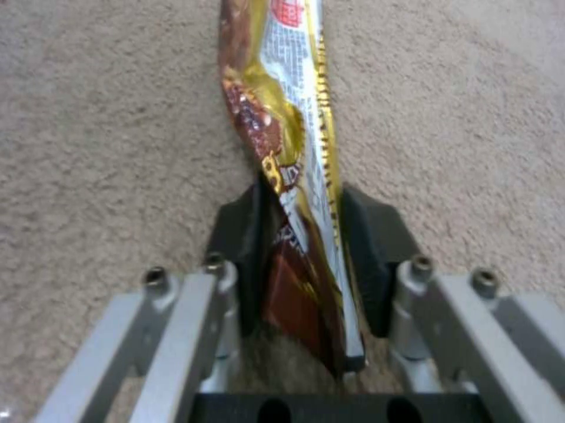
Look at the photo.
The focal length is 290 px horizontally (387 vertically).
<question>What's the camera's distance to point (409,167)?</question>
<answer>15.9 centimetres</answer>
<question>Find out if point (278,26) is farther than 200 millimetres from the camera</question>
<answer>No</answer>
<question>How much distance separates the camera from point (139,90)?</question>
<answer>16.4 centimetres</answer>
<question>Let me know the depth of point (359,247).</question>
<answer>10.6 centimetres</answer>
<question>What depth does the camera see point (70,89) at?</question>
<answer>15.9 centimetres</answer>
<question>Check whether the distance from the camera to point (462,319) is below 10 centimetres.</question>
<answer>Yes</answer>
